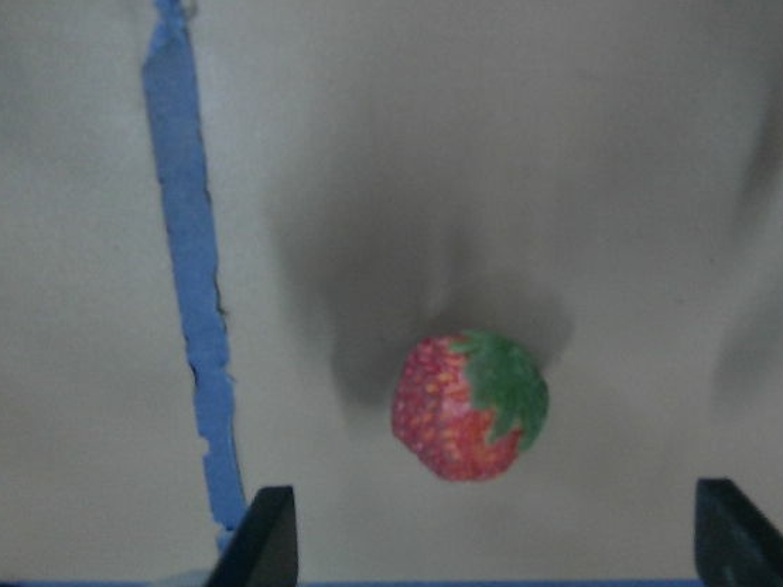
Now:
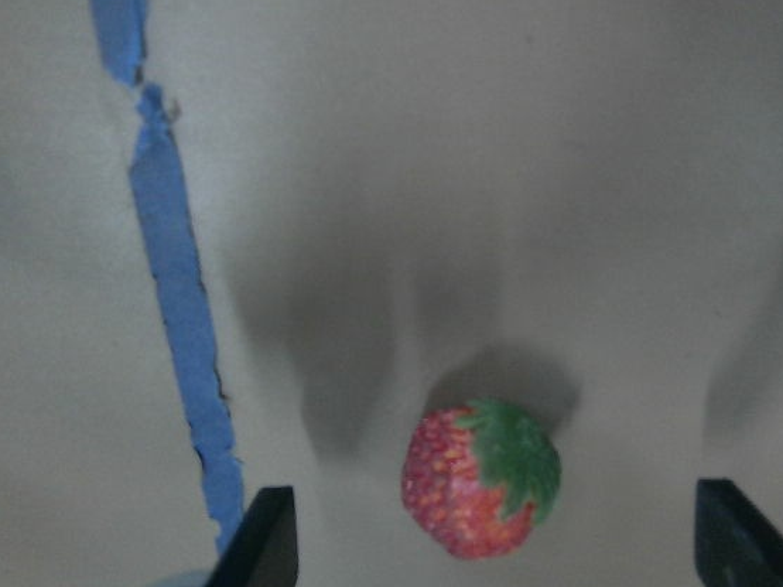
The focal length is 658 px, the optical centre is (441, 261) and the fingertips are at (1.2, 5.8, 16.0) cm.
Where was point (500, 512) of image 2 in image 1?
[487, 435]
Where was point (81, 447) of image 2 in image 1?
[75, 353]
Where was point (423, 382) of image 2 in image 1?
[419, 311]
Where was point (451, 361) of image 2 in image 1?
[449, 291]
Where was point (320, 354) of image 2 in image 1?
[321, 274]
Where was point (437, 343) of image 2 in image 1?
[436, 270]
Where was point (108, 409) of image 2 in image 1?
[105, 316]
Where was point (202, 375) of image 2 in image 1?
[202, 288]
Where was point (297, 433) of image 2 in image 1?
[292, 354]
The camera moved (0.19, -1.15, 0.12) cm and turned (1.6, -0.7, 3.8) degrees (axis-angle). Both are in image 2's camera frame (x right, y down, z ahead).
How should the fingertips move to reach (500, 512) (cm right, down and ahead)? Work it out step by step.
Same point in image 1: (487, 435)
Lens distortion: small
Corrected for the turn = (487, 435) rotated by (-1.6, 0.7, -3.8) degrees = (508, 451)
Disparity in y = 451 − 512 = -61 px
Pixels from centre = 451 − 261 = 190 px
Depth = (focal length × move down − pixels from centre × move ahead) ÷ disparity = (658 × (-1.15) − 190 × 0.12) ÷ (-61) = (-756.7 − 22.8) ÷ (-61) = -779.5 ÷ (-61) = 12.8 cm
Right of the camera = (x − centre x) × depth ÷ focal length = (500 − 441) × 12.8 ÷ 658 = 1.1 cm
Down from the camera = (y − centre y) × depth ÷ focal length = (512 − 261) × 12.8 ÷ 658 = 4.9 cm
From the fingertips = (right, down, depth) − fingertips = (1.1, 4.9, 12.8) − (1.2, 5.8, 16.0) = (-0.1, -0.9, -3.2) cm
Between the fingers? maybe
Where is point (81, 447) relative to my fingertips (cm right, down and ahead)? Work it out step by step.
Same point in image 1: (75, 353)
Lens distortion: small
Corrected for the turn = (75, 353) rotated by (-1.6, 0.7, -3.8) degrees = (91, 395)
Disparity in y = 395 − 447 = -52 px
Pixels from centre = 395 − 261 = 134 px
Depth = (focal length × move down − pixels from centre × move ahead) ÷ disparity = (658 × (-1.15) − 134 × 0.12) ÷ (-52) = (-756.7 − 16.08) ÷ (-52) = -772.78 ÷ (-52) = 14.9 cm
Right of the camera = (x − centre x) × depth ÷ focal length = (81 − 441) × 14.9 ÷ 658 = -8.2 cm
Down from the camera = (y − centre y) × depth ÷ focal length = (447 − 261) × 14.9 ÷ 658 = 4.2 cm
From the fingertips = (right, down, depth) − fingertips = (-8.2, 4.2, 14.9) − (1.2, 5.8, 16.0) = (-9.4, -1.6, -1.1) cm
Between the fingers? no
